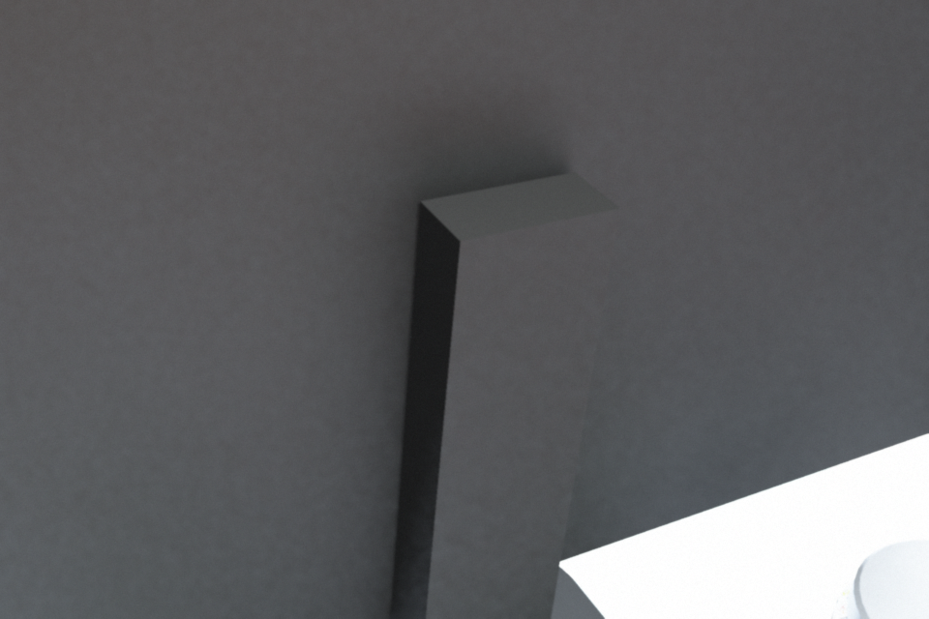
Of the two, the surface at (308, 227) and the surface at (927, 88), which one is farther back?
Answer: the surface at (927, 88)
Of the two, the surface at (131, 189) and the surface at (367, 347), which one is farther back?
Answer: the surface at (367, 347)
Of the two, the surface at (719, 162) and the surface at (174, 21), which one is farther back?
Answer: the surface at (719, 162)
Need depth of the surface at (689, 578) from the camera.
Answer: 64.9 cm
